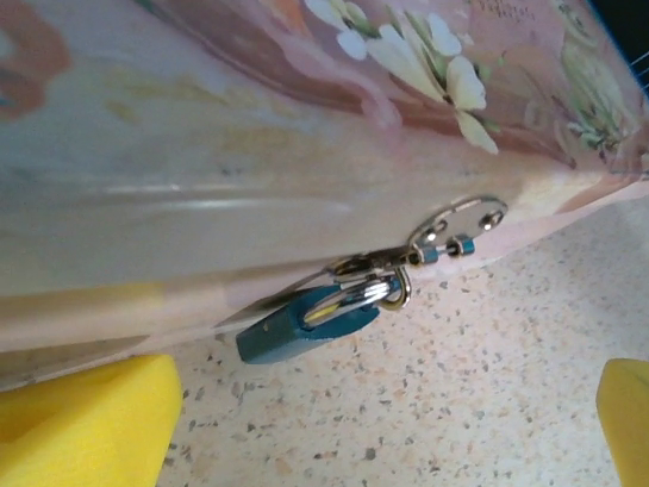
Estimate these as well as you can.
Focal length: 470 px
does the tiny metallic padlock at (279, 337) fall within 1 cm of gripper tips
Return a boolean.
False

